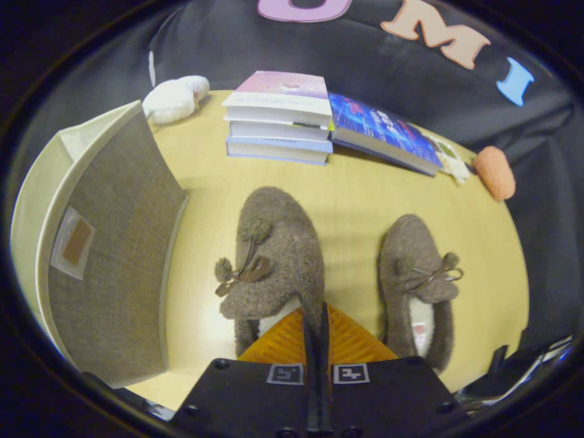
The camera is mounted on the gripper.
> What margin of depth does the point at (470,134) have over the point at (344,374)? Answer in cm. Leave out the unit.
50.4
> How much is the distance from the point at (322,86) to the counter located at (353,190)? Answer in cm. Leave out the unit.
26.1
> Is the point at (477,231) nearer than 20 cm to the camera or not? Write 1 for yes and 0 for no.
0
